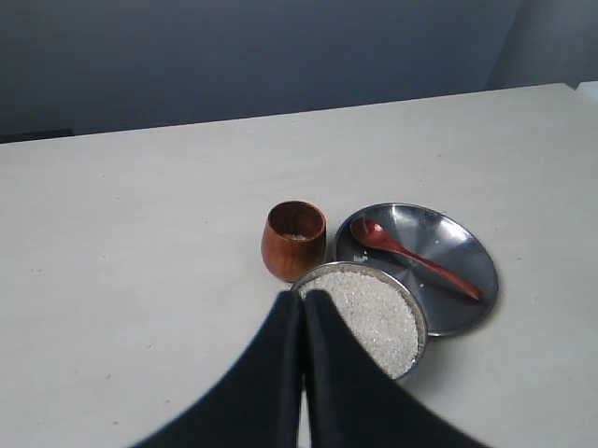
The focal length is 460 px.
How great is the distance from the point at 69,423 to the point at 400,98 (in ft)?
3.553

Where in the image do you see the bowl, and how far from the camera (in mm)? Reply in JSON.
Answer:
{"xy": [418, 320], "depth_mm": 454}

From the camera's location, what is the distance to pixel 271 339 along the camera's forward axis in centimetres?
9.0

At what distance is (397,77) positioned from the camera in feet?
3.940

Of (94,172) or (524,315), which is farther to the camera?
(94,172)

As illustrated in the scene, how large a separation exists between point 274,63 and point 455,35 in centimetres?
48.0

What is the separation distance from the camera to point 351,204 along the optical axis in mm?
660

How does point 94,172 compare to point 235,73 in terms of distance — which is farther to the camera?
point 235,73

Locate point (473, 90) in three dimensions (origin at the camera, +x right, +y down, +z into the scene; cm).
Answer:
(50.0, -32.4, 132.0)

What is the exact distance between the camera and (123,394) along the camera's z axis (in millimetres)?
431

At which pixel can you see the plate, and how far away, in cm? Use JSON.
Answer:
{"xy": [467, 299], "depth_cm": 54.8}

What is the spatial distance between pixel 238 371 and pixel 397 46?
1.166 metres

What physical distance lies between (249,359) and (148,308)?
454 mm

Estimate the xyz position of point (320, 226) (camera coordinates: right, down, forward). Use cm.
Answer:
(2.5, 2.6, 53.0)

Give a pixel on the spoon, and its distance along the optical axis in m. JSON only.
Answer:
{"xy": [448, 276], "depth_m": 0.561}

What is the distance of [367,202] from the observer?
668 mm

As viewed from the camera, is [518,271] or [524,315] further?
[518,271]

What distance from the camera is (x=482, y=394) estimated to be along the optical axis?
466mm

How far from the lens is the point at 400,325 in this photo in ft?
1.480

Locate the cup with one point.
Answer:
(294, 239)

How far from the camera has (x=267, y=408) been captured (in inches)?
2.63
